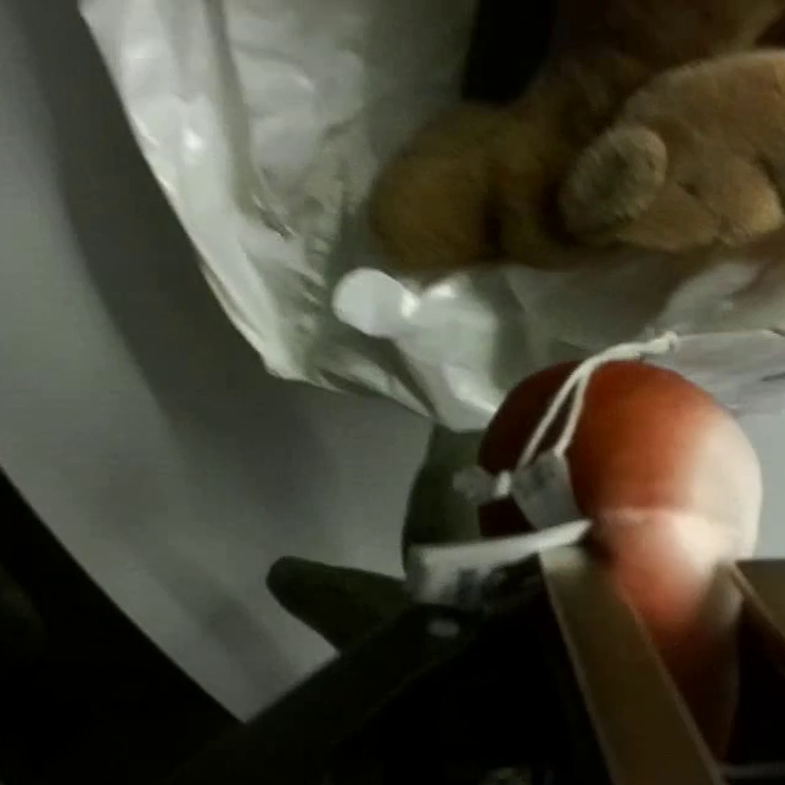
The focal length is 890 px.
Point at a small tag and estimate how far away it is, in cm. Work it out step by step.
Pixel: (543, 484)
Opposite edges: (533, 460), (552, 526)
Apparent size = √((552 − 533)² + (526 − 460)²) = 69 px
True size ≈ 1.1 cm
Distance from the camera = focal length × true size / apparent size = 890 × 1.1 / 69 = 14.2 cm
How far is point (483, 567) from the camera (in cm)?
12.9
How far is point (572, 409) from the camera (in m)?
0.139
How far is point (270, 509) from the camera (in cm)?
47.9
